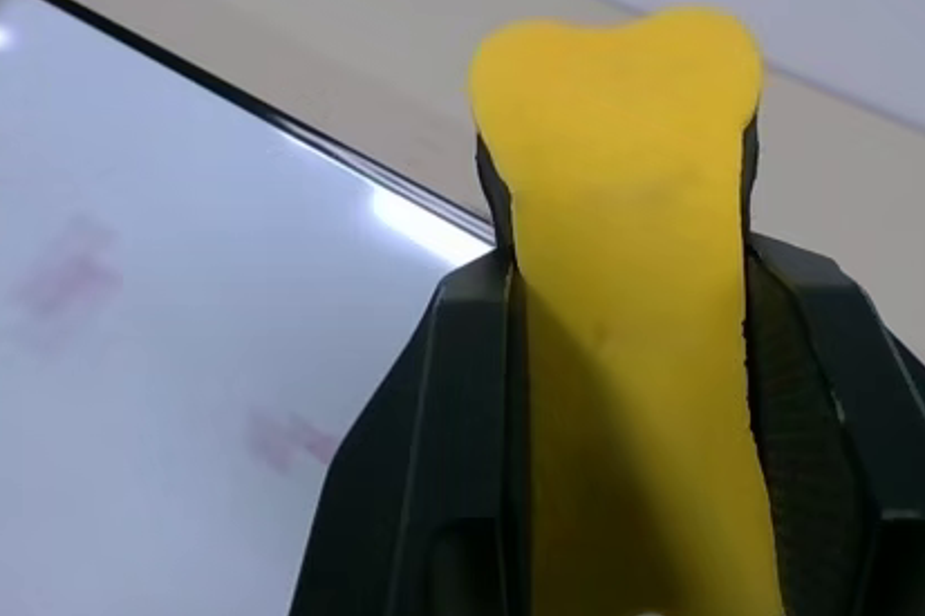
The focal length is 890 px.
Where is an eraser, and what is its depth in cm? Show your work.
Pixel: (630, 395)
Endpoints: (613, 28), (636, 614)
Size in pixels = √((636 - 613)² + (614 - 28)²) = 586 px
Real size ≈ 6.2 cm
Depth = focal length · real size / size in pixels = 890 · 6.2 / 586 = 9.4 cm
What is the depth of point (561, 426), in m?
0.088
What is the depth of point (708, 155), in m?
0.095
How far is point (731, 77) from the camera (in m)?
0.099
